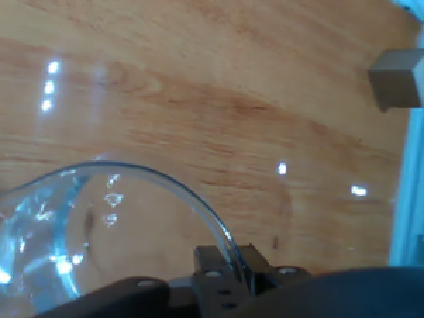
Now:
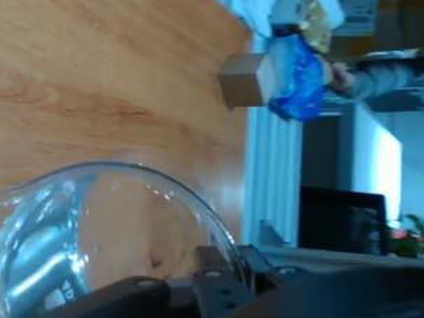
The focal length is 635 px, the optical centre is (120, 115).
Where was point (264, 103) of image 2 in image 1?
out of view
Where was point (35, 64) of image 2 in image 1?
[137, 53]
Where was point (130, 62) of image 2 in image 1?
[251, 54]
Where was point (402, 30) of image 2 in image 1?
out of view
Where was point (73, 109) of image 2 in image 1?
[179, 99]
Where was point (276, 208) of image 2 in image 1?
out of view
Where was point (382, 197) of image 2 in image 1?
out of view
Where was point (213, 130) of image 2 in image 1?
[357, 130]
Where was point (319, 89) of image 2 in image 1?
out of view
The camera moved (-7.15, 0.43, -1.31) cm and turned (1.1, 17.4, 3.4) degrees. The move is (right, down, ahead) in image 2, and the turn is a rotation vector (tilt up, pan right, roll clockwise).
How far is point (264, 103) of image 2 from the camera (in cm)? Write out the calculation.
In image 1: out of view, so can't triangulate
Depth ≈ 77.3 cm
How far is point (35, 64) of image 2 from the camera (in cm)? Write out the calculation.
In image 1: (137, 53)
Lens distortion: small
Without the rotation = (137, 53) rotated by (-1.1, -17.4, -3.4) degrees = (-64, 68)
Shift in x = -64 - 35 = -99 px
Pixels from centre = -64 - 120 = -184 px
Depth = (focal length * move right - pixels from centre * move ahead) / shift = (635 * (-7.15) - (-184) * (-1.31)) / (-99) = (-4540.25 - 241.04) / (-99) = -4781.29 / (-99) = 48.3 cm
